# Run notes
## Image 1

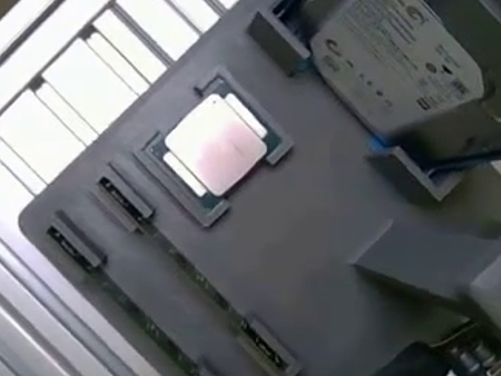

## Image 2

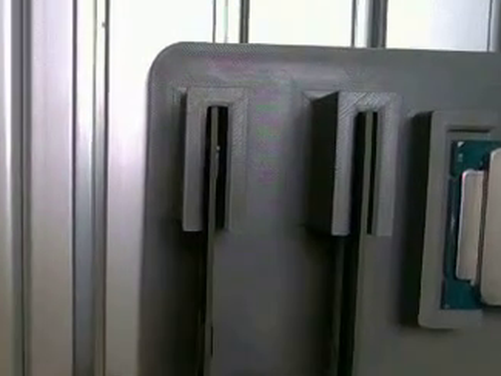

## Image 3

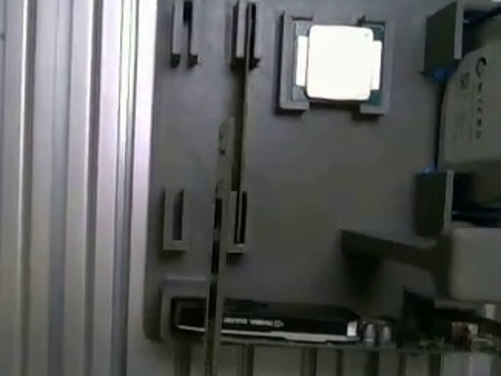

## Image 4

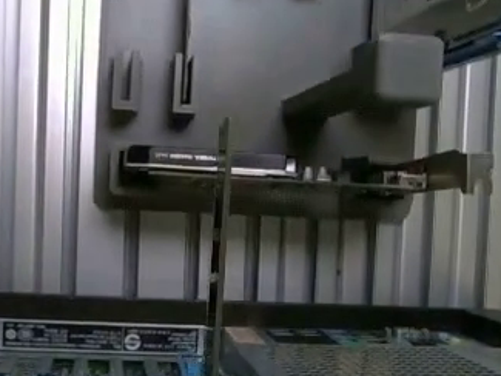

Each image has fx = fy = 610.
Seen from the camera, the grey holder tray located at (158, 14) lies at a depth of 37.9 cm.
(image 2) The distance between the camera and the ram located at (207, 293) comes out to 16.5 cm.
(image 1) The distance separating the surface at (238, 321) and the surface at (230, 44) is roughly 14.8 cm.
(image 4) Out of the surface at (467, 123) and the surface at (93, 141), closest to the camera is the surface at (93, 141).
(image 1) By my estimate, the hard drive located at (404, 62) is 25.4 cm from the camera.
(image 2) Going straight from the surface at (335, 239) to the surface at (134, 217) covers 5.6 cm.
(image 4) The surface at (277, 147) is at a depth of 39.7 cm.
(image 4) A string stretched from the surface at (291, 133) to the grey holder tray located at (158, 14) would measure 11.3 cm.
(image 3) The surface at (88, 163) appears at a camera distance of 36.2 cm.
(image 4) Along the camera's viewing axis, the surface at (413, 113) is 42.1 cm out.
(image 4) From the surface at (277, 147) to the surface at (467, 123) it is 13.6 cm.
